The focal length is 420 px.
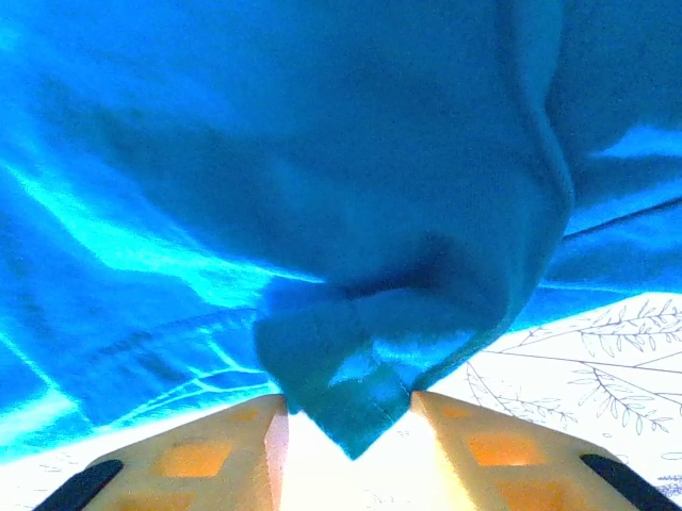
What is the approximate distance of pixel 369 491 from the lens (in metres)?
0.173

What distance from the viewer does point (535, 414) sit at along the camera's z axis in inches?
5.56

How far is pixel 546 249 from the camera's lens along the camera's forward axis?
0.326 ft

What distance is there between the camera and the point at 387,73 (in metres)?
0.089

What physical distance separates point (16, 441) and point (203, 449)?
6.01 inches

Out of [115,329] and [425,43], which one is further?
[115,329]

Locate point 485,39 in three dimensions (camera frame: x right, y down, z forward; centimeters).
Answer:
(2.9, -4.4, 8.4)

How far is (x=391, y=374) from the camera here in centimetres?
10.9

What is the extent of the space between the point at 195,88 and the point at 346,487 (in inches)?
6.38

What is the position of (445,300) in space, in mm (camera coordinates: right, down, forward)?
(25, 11, 103)

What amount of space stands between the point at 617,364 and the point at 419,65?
0.356 feet

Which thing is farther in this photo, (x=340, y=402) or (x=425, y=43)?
(x=340, y=402)

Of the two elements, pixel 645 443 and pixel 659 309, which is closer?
pixel 659 309

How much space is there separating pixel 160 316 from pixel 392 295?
0.235ft

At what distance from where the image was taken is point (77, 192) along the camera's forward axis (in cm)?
10.4

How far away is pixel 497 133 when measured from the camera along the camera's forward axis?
0.304 feet

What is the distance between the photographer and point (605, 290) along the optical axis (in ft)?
0.353
